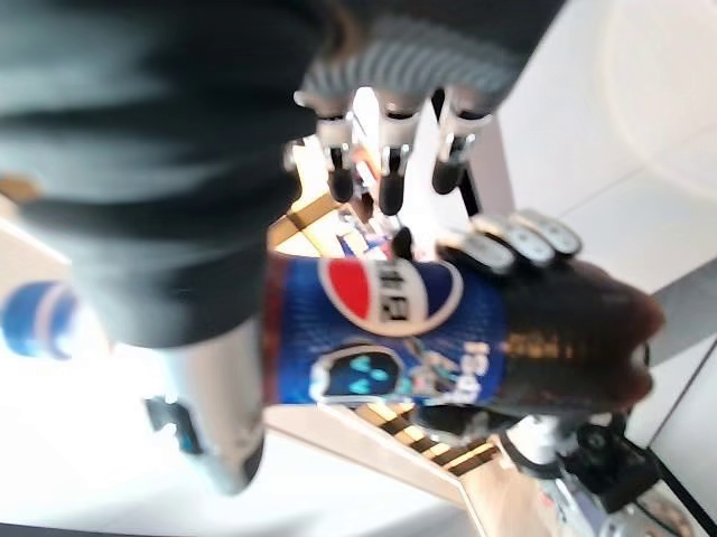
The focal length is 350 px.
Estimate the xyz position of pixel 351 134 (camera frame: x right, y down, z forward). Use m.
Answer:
(0.004, -0.067, 0.159)

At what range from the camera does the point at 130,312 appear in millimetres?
66

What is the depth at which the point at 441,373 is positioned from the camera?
4.93 inches

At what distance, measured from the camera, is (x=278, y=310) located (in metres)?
0.116

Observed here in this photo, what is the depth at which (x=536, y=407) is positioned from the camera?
0.447 feet

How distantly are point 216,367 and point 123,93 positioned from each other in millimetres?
56

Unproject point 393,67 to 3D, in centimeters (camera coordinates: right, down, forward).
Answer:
(1.0, -4.4, 7.2)

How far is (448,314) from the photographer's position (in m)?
0.126

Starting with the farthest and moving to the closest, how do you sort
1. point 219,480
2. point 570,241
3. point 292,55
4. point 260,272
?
point 570,241
point 219,480
point 260,272
point 292,55

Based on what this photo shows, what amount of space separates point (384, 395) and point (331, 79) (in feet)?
0.326

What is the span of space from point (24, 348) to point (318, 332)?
0.315 feet

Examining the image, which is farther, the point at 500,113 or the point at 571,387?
the point at 500,113

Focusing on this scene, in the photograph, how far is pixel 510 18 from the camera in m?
0.066

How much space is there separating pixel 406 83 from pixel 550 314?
100mm

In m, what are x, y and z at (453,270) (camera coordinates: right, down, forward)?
(0.044, -0.005, 0.140)

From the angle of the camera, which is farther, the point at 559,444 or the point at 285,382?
the point at 559,444

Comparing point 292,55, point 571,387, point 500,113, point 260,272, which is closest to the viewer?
point 292,55

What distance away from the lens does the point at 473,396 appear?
0.130 meters

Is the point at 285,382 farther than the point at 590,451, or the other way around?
the point at 590,451

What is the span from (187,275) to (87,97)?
0.030 meters

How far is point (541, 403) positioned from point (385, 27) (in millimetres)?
134

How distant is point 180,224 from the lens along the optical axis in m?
0.055

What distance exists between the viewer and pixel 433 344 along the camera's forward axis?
0.123 metres
